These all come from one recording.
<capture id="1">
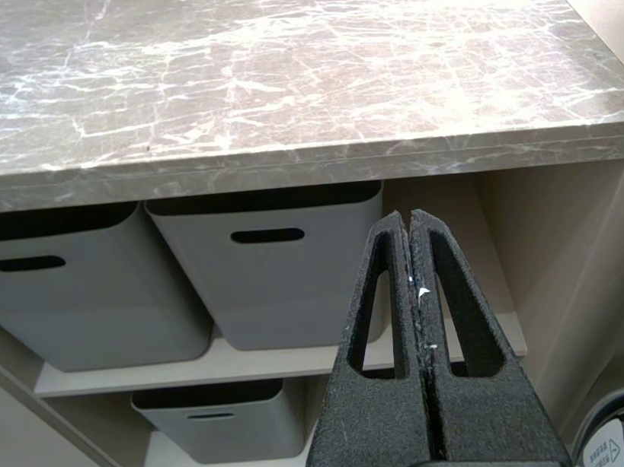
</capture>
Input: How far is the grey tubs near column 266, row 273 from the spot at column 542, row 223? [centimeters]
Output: approx. 33.8 centimeters
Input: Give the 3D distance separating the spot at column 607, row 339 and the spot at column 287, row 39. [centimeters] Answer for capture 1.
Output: approx. 48.6 centimeters
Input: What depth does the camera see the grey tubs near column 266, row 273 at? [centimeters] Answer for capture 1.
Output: approx. 58.7 centimeters
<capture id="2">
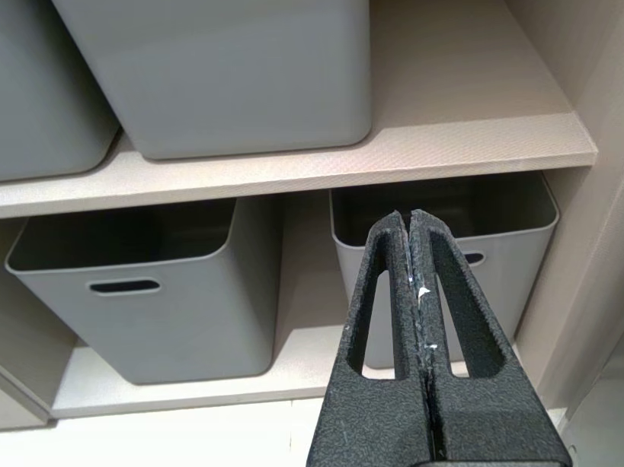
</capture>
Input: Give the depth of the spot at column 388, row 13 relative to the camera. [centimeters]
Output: approx. 67.5 centimeters
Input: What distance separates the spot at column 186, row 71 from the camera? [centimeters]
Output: approx. 41.5 centimeters
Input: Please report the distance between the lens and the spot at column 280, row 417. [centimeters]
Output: approx. 76.3 centimeters
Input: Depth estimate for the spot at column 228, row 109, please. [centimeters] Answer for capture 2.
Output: approx. 44.1 centimeters
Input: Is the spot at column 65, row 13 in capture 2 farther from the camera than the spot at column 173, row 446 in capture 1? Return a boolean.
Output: false
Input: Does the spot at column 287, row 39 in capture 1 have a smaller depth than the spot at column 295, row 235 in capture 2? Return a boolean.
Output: true
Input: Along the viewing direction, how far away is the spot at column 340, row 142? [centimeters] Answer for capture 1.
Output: approx. 36.4 centimeters
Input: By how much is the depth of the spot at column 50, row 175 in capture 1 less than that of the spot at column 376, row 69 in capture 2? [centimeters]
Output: 18.1 centimeters
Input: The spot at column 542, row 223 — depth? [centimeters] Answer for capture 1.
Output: approx. 57.8 centimeters
